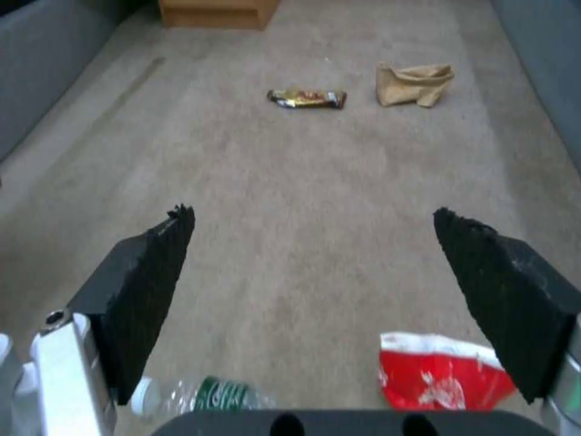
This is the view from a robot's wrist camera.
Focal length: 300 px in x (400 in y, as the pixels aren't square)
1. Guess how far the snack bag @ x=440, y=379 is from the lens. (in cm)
31.3 centimeters.
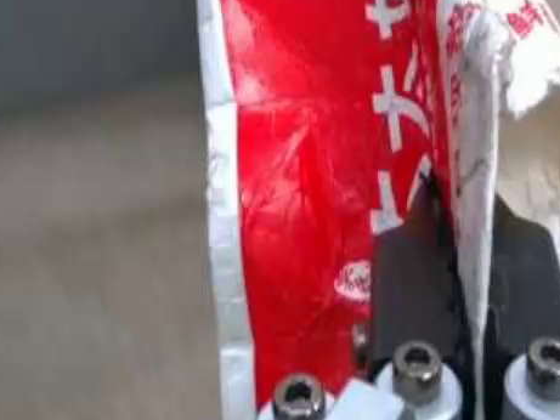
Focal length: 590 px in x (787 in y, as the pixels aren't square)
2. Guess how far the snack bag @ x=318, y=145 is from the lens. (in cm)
14.9 centimeters.
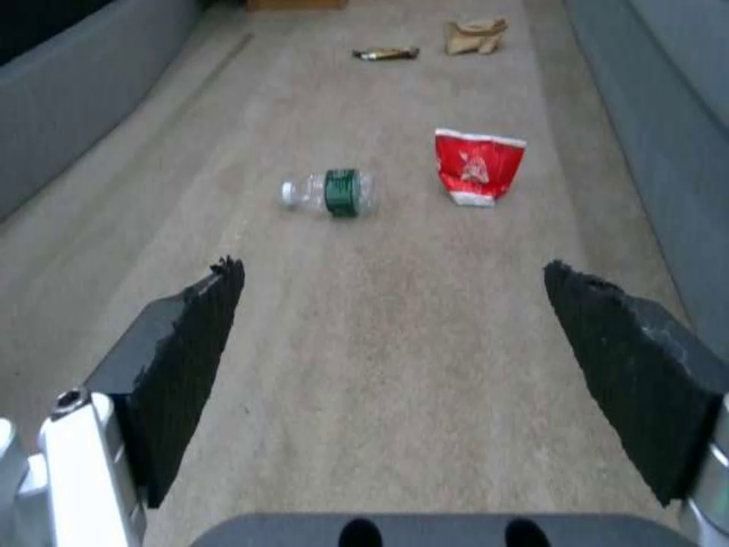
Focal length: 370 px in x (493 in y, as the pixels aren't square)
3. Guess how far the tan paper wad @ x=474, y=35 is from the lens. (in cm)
108.8 centimeters.
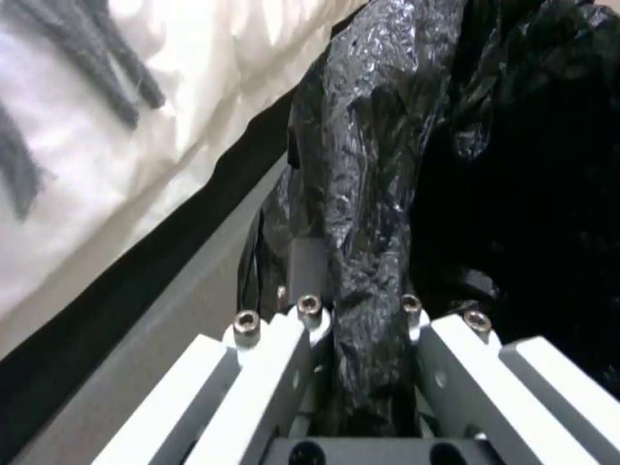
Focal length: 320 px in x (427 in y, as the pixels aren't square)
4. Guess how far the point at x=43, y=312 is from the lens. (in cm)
24.3 centimeters.
